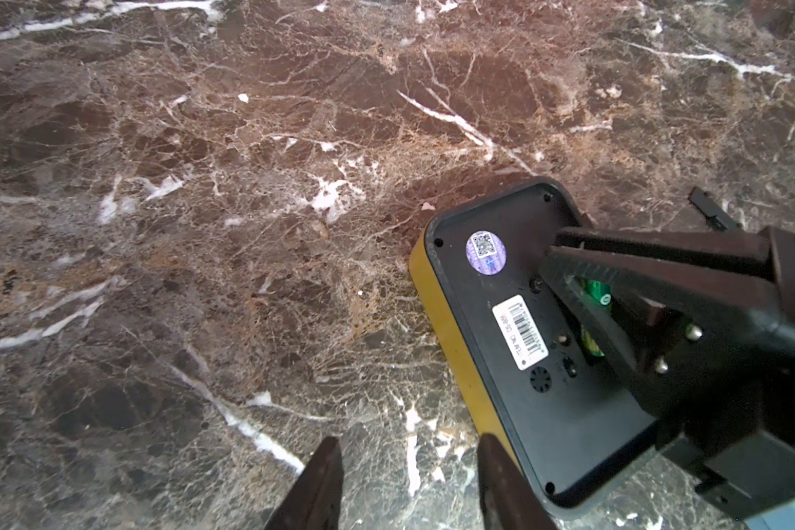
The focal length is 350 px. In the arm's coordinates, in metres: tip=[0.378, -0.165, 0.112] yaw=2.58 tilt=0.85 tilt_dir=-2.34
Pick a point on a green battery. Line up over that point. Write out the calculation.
Green battery: at (598, 297)
Spot straight below the gripper: (365, 426)
Offset right in the picture: about 0.108 m
Offset up in the picture: about 0.057 m
Picture right, in the arm's axes = (cos(yaw), sin(yaw)) = (cos(2.58), sin(2.58)) = (-0.846, 0.533)
Picture up, in the arm's axes = (-sin(yaw), cos(yaw)) = (-0.533, -0.846)
Move = offset right * picture right + offset up * picture up = 0.108 * (-0.846, 0.533) + 0.057 * (-0.533, -0.846) = (-0.122, 0.009) m
Target = tip + move = (0.378, -0.165) + (-0.122, 0.009) = (0.256, -0.156) m
Length of the move = sqrt((-0.122)^2 + 0.009^2) = 0.122 m
Lined up already (within 0.02 m)? 0.122 >= 0.02, so no
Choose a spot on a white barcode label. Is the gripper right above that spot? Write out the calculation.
White barcode label: at (523, 338)
Spot straight below the gripper: (365, 426)
Offset right in the picture: about 0.075 m
Offset up in the picture: about 0.040 m
Picture right, in the arm's axes = (cos(yaw), sin(yaw)) = (cos(2.58), sin(2.58)) = (-0.846, 0.533)
Picture up, in the arm's axes = (-sin(yaw), cos(yaw)) = (-0.533, -0.846)
Move = offset right * picture right + offset up * picture up = 0.075 * (-0.846, 0.533) + 0.040 * (-0.533, -0.846) = (-0.085, 0.006) m
Target = tip + move = (0.378, -0.165) + (-0.085, 0.006) = (0.293, -0.159) m
Length of the move = sqrt((-0.085)^2 + 0.006^2) = 0.085 m
Lined up (within 0.02 m)? 0.085 >= 0.02, so no
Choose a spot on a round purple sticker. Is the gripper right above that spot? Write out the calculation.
Round purple sticker: at (485, 248)
Spot straight below the gripper: (365, 426)
Offset right in the picture: about 0.057 m
Offset up in the picture: about 0.084 m
Picture right, in the arm's axes = (cos(yaw), sin(yaw)) = (cos(2.58), sin(2.58)) = (-0.846, 0.533)
Picture up, in the arm's axes = (-sin(yaw), cos(yaw)) = (-0.533, -0.846)
Move = offset right * picture right + offset up * picture up = 0.057 * (-0.846, 0.533) + 0.084 * (-0.533, -0.846) = (-0.093, -0.041) m
Target = tip + move = (0.378, -0.165) + (-0.093, -0.041) = (0.285, -0.206) m
Length of the move = sqrt((-0.093)^2 + (-0.041)^2) = 0.102 m
Lined up (within 0.02 m)? 0.102 >= 0.02, so no
